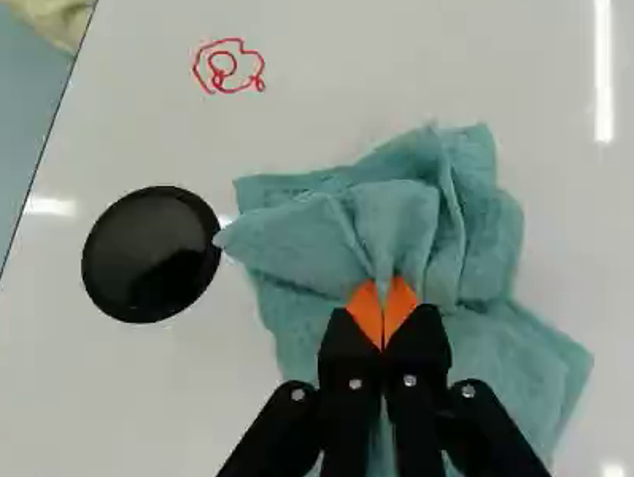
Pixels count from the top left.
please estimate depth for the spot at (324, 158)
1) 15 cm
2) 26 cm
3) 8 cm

2

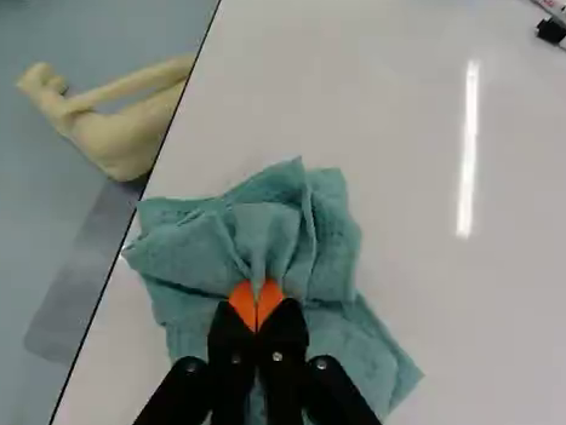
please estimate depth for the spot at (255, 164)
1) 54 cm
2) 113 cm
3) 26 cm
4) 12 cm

3

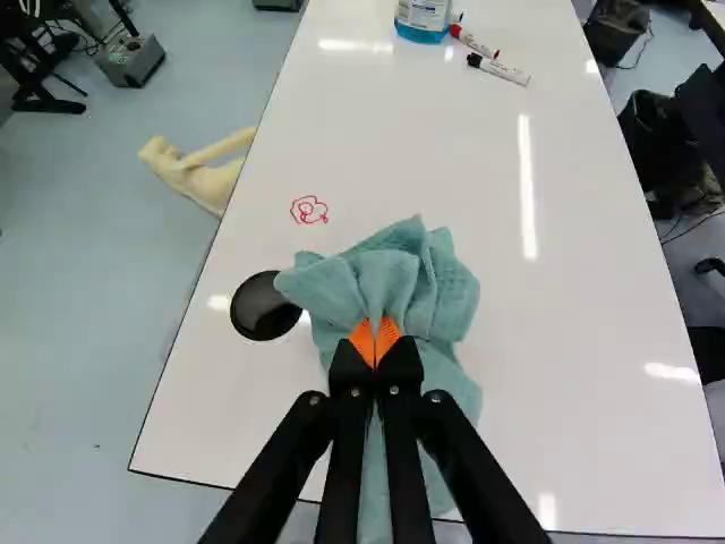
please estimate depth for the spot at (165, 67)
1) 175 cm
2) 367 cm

1

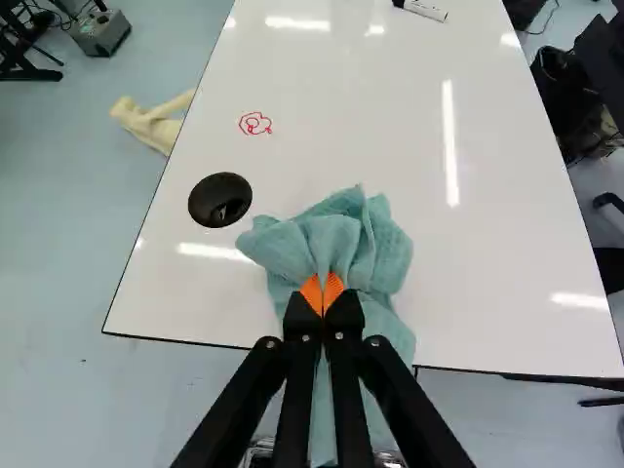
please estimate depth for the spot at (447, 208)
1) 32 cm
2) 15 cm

1

